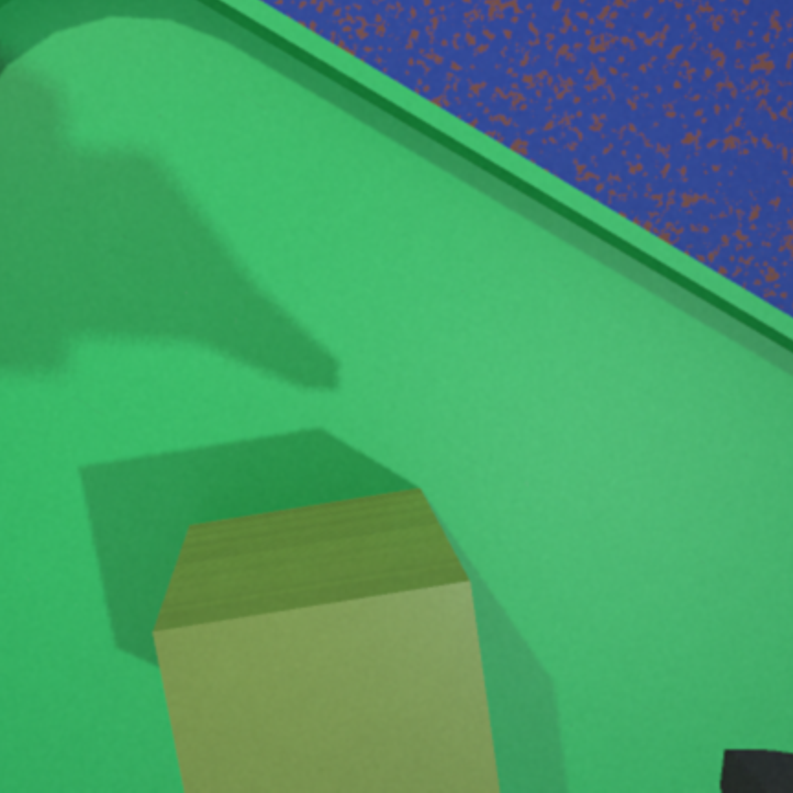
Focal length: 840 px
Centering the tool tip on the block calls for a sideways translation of 0.004 m to the right.
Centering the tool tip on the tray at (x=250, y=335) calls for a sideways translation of 0.008 m to the left.
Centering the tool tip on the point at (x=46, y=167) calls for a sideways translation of 0.047 m to the left.
